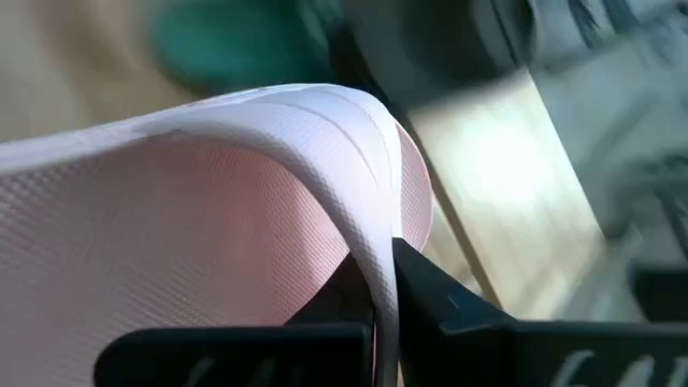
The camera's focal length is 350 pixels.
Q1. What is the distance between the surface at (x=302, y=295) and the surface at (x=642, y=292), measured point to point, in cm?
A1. about 396.6 cm

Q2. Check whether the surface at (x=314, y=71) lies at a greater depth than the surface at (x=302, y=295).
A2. yes

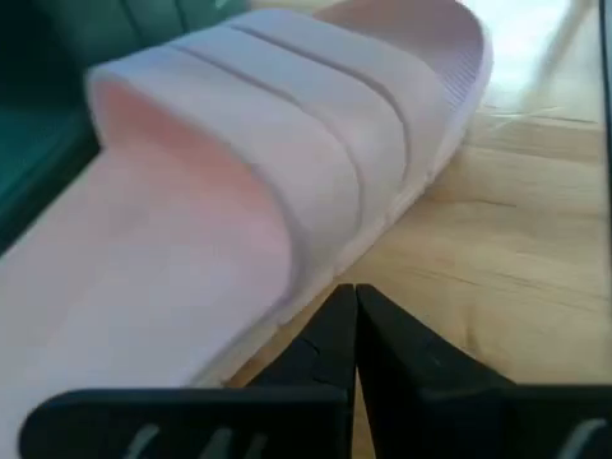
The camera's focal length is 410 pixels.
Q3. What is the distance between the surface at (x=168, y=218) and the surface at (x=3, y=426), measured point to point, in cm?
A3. about 7.8 cm

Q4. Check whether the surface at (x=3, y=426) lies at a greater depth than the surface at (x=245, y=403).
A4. yes

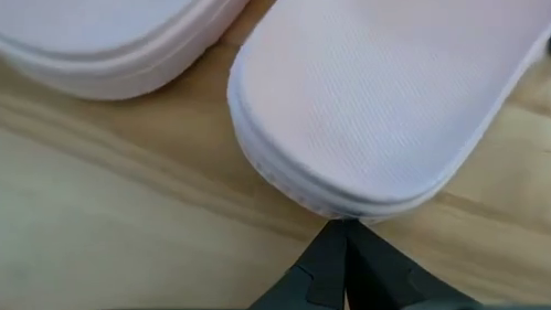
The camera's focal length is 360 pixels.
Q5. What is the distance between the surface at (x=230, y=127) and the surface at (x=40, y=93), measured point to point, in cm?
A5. about 7.2 cm

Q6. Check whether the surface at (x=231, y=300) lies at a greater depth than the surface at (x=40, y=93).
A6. no

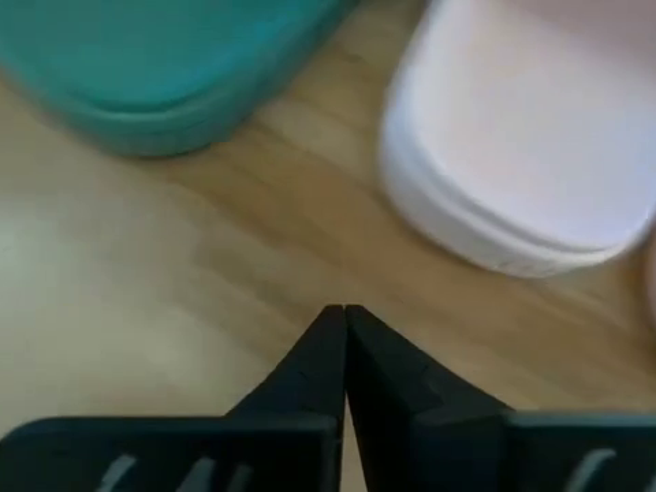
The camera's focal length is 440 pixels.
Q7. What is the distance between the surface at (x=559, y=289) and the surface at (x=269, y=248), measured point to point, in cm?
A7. about 9.2 cm

